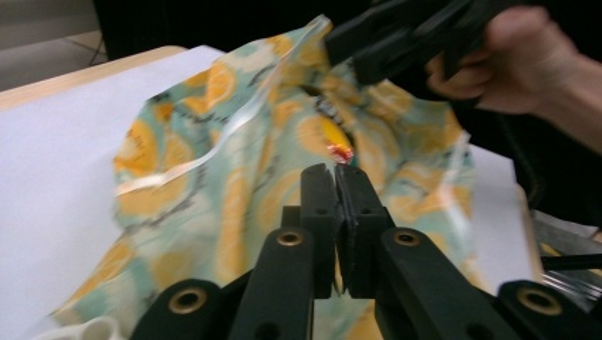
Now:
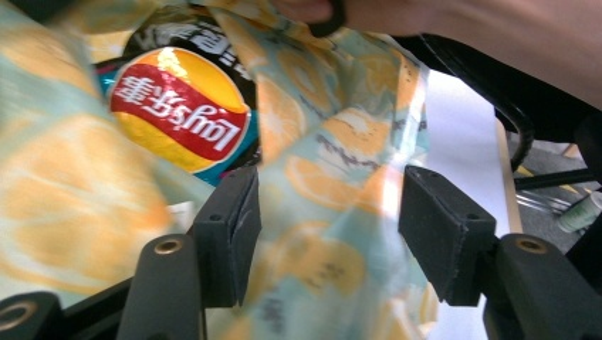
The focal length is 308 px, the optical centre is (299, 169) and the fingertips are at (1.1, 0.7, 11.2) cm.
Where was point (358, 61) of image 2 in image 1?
[414, 131]
